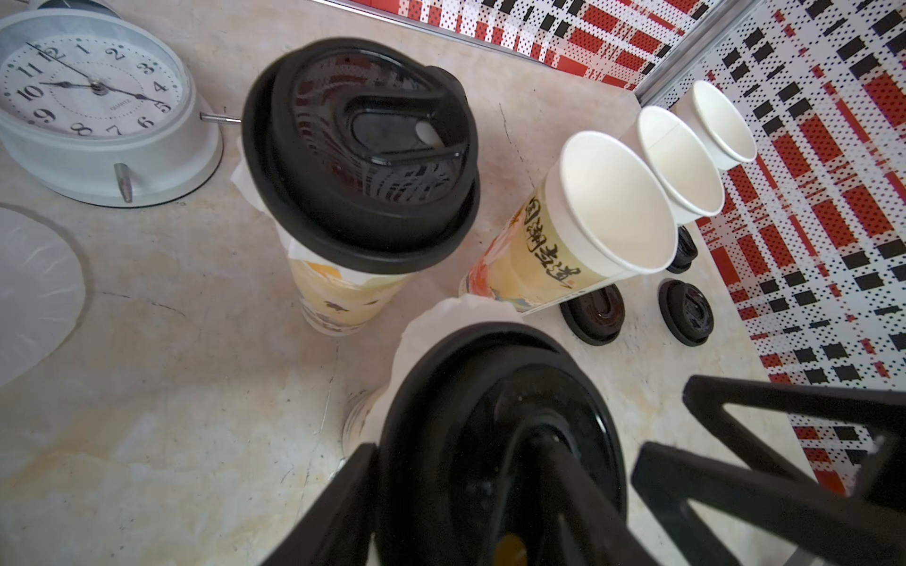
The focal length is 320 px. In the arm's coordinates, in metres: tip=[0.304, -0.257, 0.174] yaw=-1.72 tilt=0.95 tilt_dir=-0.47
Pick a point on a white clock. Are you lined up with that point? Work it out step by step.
White clock: at (93, 97)
Going straight down, the gripper lands at: (458, 459)
Error right in the image ≈ -0.201 m
Error up in the image ≈ 0.191 m
Image right, in the arm's axes = (cos(yaw), sin(yaw)) = (cos(-1.72), sin(-1.72)) = (-0.149, -0.989)
Image up, in the arm's axes = (-sin(yaw), cos(yaw)) = (0.989, -0.149)
Move = error right · image right + error up · image up = -0.201 · (-0.149, -0.989) + 0.191 · (0.989, -0.149) = (0.219, 0.170) m
Target = tip + move = (0.304, -0.257) + (0.219, 0.170) = (0.523, -0.087) m
Distance to move = √(0.219² + 0.170²) = 0.277 m
Lined up (within 0.02 m)? 0.277 ≥ 0.02, so no
